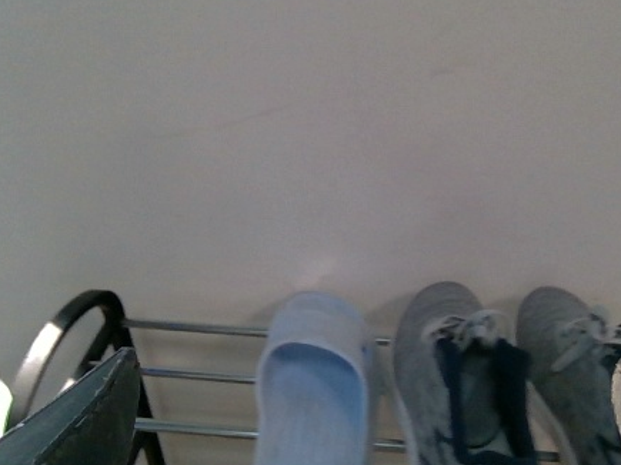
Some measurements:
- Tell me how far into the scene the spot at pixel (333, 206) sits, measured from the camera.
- Around 52.1cm.
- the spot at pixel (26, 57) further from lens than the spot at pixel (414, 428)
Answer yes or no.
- Yes.
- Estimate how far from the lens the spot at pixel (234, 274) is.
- Looks like 56.4cm.
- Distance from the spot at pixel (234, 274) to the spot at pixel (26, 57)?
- ~26.0cm
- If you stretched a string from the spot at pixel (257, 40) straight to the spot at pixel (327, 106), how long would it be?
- Straight line: 7.6cm.
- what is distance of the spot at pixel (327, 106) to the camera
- 47.6cm.
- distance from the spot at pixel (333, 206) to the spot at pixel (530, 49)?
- ~20.9cm
